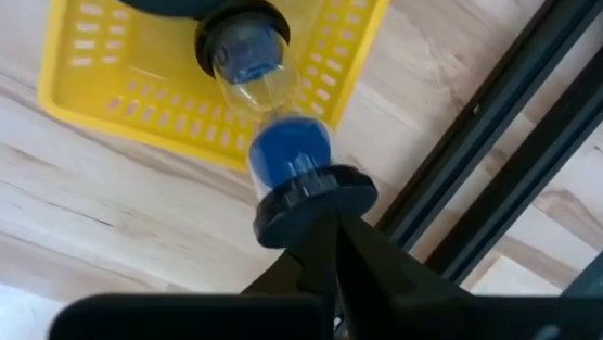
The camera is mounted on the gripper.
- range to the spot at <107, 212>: 210 millimetres.
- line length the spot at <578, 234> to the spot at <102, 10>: 353 millimetres.
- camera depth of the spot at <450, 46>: 207 millimetres.
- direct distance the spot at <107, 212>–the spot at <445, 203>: 210 millimetres.
